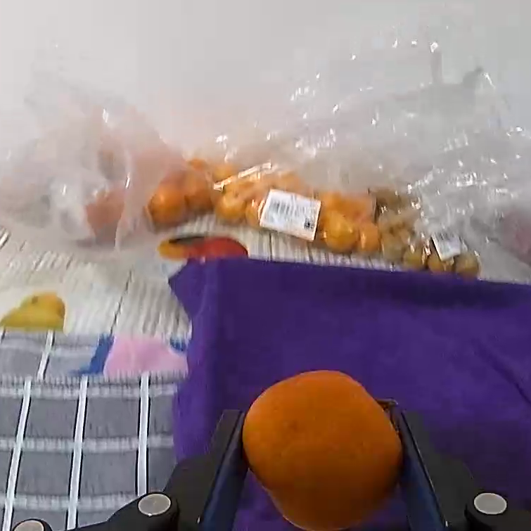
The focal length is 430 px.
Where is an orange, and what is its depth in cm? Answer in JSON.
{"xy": [321, 446], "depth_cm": 9.5}
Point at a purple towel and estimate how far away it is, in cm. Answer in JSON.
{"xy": [501, 370], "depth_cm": 33.3}
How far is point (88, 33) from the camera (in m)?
0.332
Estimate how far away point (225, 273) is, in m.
0.308
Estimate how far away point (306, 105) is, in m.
0.372
